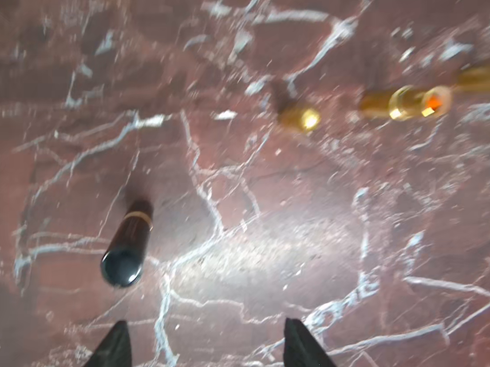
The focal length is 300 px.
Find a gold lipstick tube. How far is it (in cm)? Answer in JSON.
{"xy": [408, 103], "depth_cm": 18.4}
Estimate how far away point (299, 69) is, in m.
0.217
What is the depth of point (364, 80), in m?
0.224
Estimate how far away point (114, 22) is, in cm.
20.0
